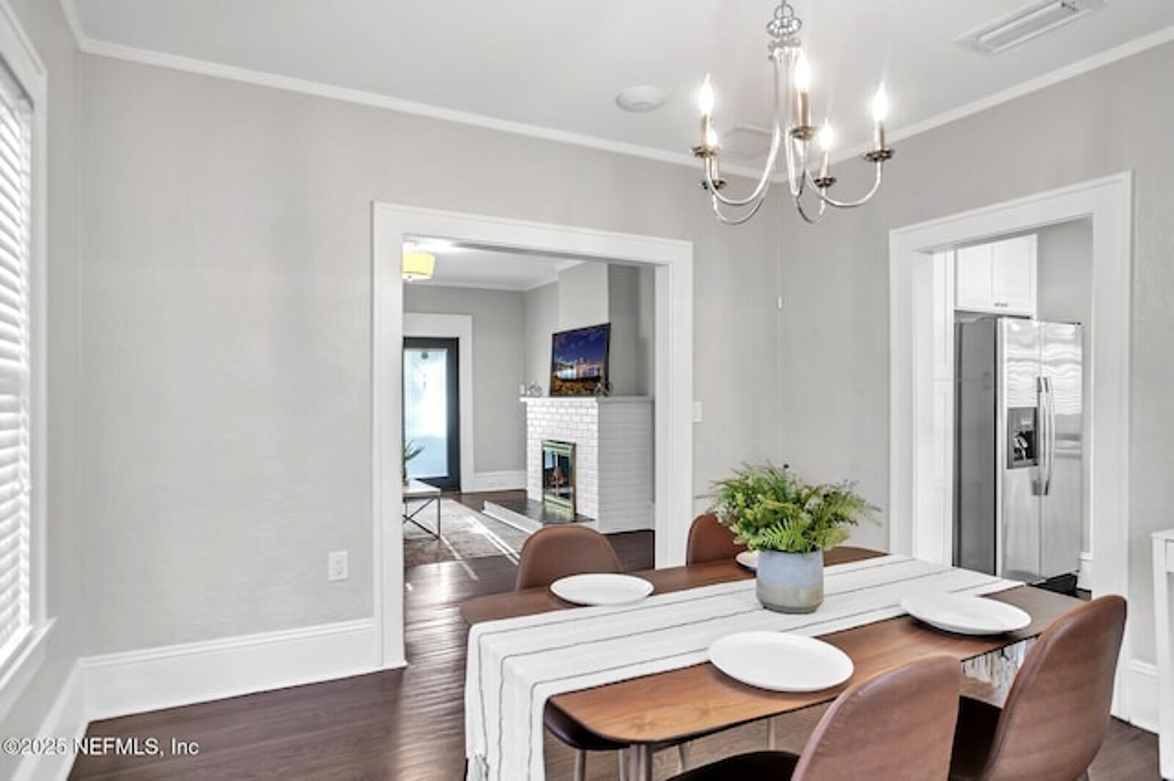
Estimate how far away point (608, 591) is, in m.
1.93
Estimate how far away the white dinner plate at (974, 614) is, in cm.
171.7
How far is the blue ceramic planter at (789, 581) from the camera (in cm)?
173.9
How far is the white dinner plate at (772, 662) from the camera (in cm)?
143.8
